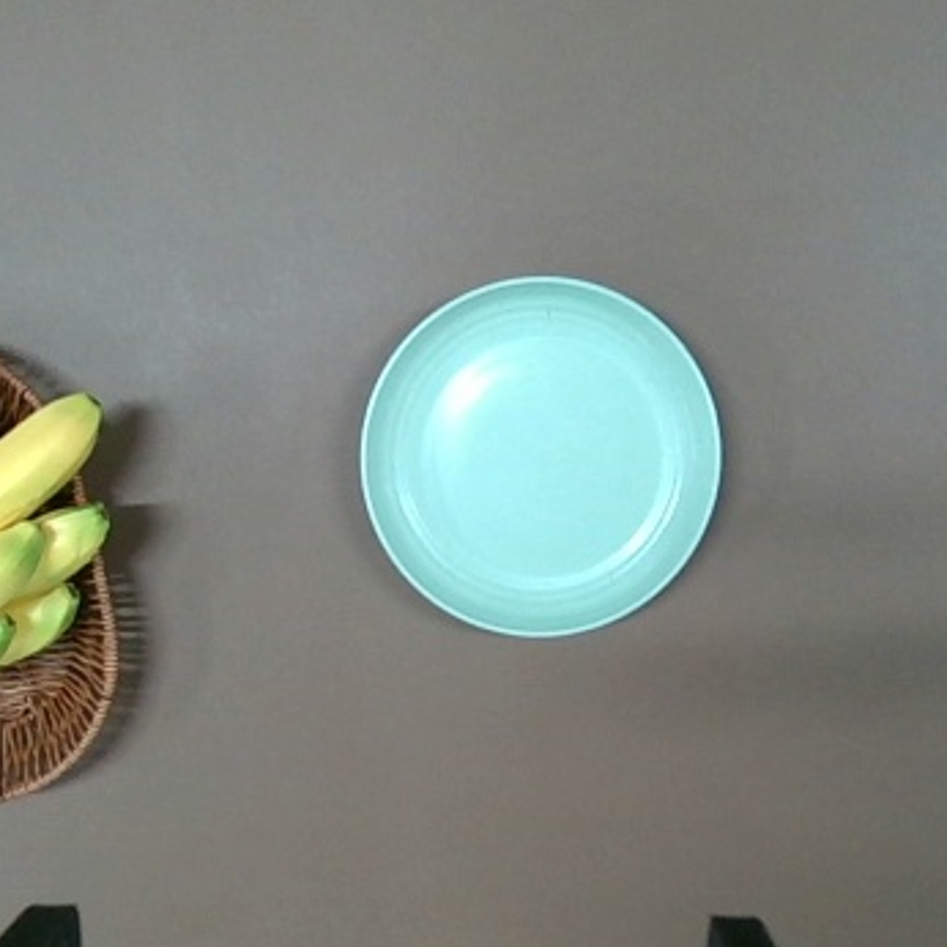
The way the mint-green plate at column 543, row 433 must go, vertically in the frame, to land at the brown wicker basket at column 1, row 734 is down.
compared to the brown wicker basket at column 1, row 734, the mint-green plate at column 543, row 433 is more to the right in this shot.
